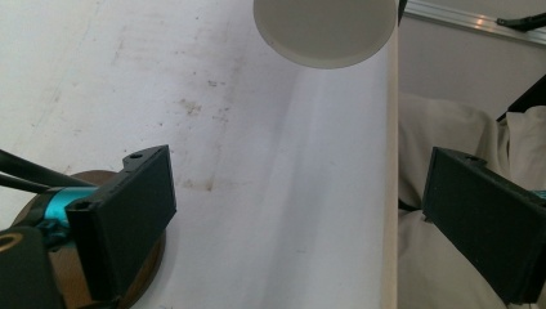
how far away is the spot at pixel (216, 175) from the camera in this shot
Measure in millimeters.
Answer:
approximately 227 mm
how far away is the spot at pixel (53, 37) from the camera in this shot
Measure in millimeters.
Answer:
approximately 269 mm
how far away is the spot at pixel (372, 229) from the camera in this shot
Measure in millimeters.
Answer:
approximately 217 mm
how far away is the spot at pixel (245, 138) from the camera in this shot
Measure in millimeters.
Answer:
approximately 240 mm
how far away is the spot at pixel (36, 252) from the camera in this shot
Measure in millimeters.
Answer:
approximately 56 mm
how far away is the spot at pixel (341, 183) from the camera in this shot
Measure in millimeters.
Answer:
approximately 230 mm
